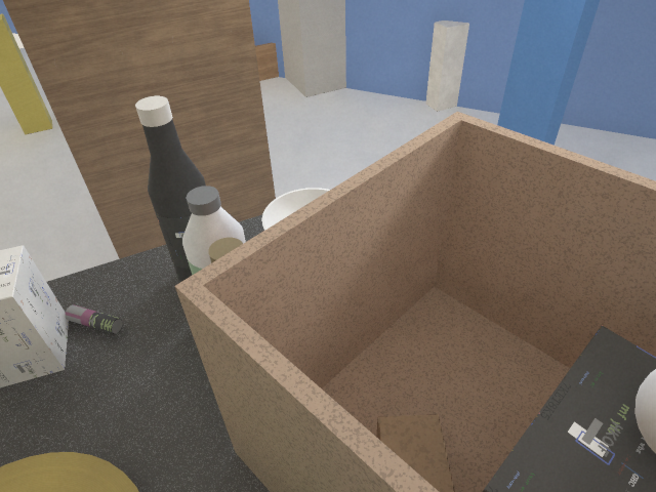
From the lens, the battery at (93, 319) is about 538 millimeters away.
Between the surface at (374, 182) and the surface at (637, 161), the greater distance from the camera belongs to the surface at (637, 161).
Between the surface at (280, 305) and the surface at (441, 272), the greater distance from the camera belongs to the surface at (441, 272).
